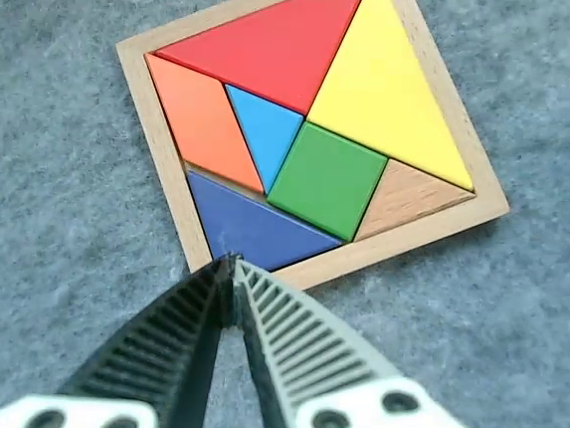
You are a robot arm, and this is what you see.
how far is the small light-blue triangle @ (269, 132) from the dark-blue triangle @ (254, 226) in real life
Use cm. approx. 3.7 cm
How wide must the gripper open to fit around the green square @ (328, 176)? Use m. approx. 0.035 m
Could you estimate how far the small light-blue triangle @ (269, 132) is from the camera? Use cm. approx. 17.7 cm
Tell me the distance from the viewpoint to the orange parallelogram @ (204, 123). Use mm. approx. 180 mm
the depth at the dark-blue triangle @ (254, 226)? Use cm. approx. 17.3 cm
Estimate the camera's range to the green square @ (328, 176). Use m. approx. 0.171 m
